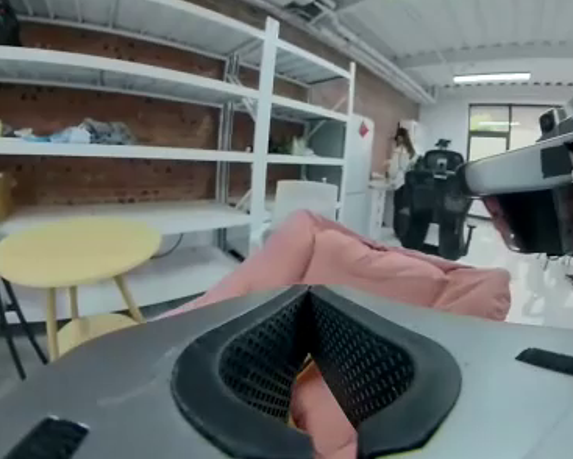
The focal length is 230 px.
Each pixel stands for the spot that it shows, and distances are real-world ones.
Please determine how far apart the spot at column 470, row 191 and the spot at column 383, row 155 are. My estimate is 425.5 cm.
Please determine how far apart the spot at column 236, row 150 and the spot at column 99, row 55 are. My estimate is 134.8 cm.
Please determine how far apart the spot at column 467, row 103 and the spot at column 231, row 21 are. My estimate is 520.8 cm.
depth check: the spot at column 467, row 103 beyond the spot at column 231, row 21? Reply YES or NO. YES
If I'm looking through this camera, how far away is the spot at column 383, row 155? Maybe 385.8 cm.
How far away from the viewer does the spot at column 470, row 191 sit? Depth: 13.2 cm.
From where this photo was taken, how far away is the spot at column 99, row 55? Roughly 111.8 cm from the viewpoint.
